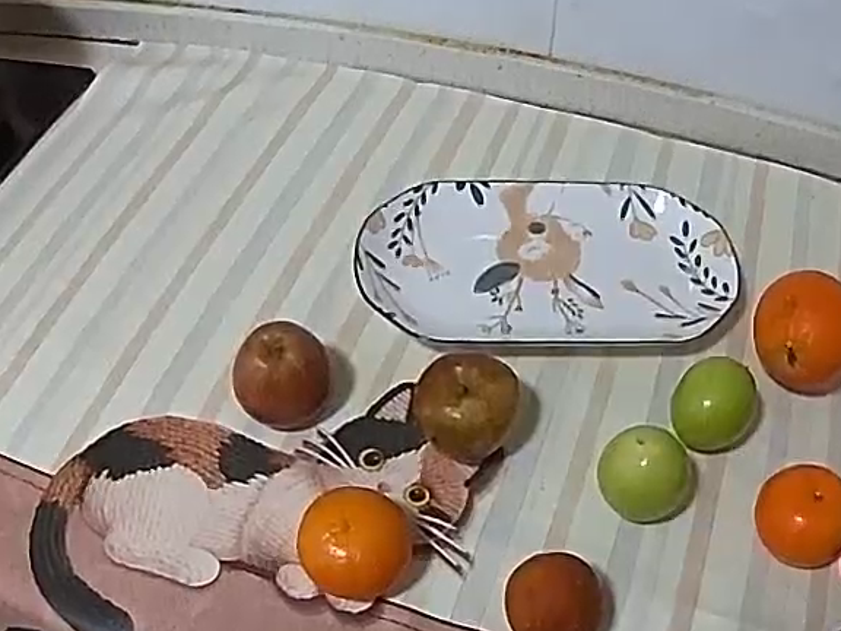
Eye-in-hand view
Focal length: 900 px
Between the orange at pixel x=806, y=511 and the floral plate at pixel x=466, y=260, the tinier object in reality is the orange.
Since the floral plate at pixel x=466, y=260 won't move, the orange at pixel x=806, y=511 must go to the left in the image to meet it.
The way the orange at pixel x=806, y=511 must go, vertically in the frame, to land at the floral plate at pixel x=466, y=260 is up.
